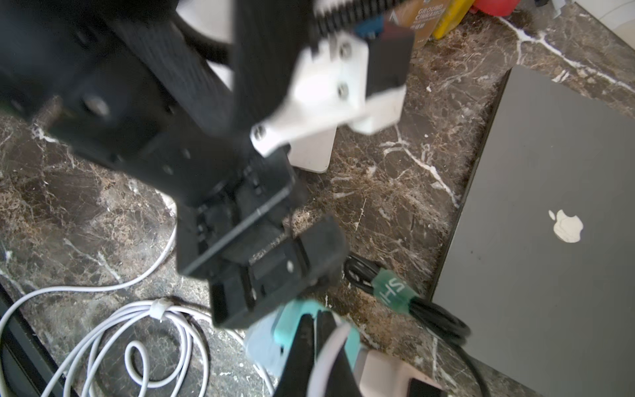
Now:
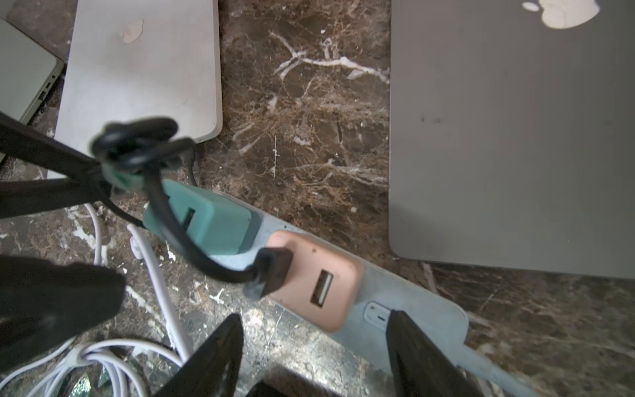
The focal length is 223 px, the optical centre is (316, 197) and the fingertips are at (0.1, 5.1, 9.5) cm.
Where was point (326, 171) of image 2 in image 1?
[394, 246]
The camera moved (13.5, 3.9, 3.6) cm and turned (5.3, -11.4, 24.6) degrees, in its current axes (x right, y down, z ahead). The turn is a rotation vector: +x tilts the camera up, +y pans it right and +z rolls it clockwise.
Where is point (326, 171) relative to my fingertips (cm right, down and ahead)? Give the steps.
In image 1: (394, 246)
Lens distortion: small
Without the rotation = (394, 246) rotated by (-5.3, 11.4, -24.6) degrees = (470, 222)
Parallax in x = 470 - 326 = 144 px
Pixels from centre = 470 - 316 = 154 px
Depth = (focal length × move right - pixels from centre × move ahead) / parallax = (223 × 13.5 - 154 × 3.6) / 144 = (3010.5 - 554.4) / 144 = 2456.1 / 144 = 17.1 cm
Right of the camera ≈ 0.8 cm
Down from the camera ≈ -1.8 cm
Offset = (right, down, depth) - fingertips = (0.8, -1.8, 17.1) - (0.1, 5.1, 9.5) = (0.7, -6.9, 7.6) cm
Between the fingers? no
